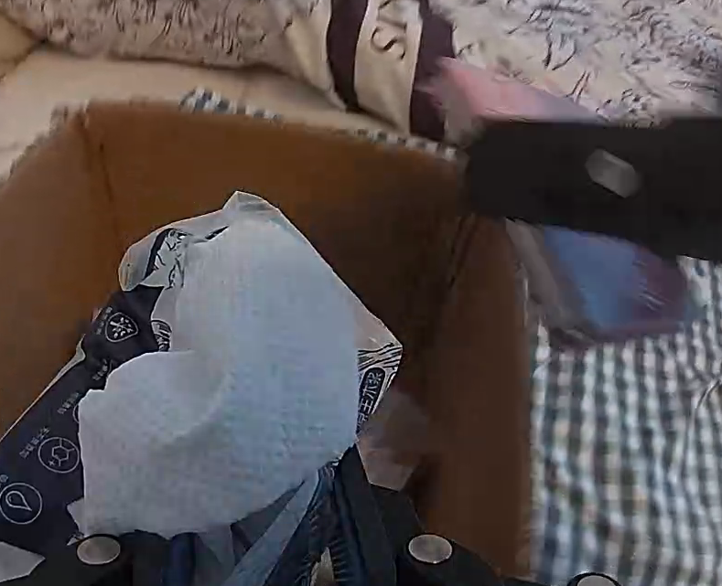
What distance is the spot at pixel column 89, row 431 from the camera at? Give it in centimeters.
Approx. 8.7cm.

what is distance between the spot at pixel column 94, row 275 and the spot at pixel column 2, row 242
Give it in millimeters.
Approx. 87mm.

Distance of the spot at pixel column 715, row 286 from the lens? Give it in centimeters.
Approx. 45.3cm.

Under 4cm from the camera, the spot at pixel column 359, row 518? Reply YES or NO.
NO.

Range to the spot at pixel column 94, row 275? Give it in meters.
Approx. 0.294m.

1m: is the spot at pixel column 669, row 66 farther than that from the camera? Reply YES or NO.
NO.

